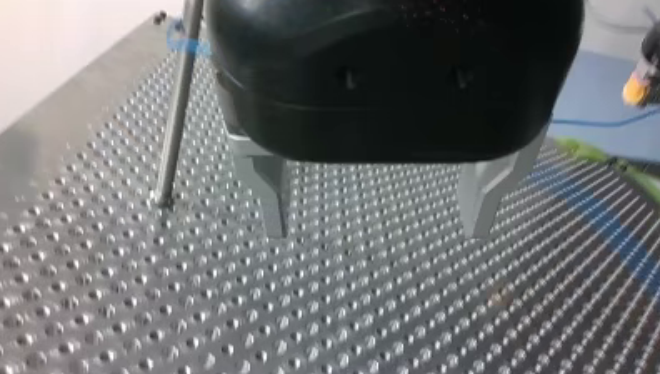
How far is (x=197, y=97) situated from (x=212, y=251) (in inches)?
10.33

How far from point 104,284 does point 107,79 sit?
30.1 cm

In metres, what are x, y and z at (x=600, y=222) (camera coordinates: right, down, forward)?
(0.343, 0.045, 0.636)

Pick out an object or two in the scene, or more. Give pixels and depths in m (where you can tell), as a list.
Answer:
- cable (639,252)
- upright post (179,92): 0.345 m

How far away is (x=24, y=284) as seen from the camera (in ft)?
0.936

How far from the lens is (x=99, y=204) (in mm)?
363

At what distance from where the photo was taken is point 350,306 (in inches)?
14.22

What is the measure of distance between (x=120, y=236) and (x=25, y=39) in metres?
1.144

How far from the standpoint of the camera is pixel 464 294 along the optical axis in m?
0.412

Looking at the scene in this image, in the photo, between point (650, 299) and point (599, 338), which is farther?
point (650, 299)

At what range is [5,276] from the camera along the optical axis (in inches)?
11.28

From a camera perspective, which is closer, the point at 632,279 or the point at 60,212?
the point at 60,212

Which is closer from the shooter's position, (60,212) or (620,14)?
(60,212)

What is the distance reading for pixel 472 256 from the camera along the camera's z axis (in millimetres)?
466

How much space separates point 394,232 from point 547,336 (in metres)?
0.152

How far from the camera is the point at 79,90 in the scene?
0.494 meters

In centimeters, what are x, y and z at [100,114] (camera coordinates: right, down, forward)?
(-20.9, -6.6, 47.0)

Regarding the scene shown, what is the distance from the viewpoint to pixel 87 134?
434mm
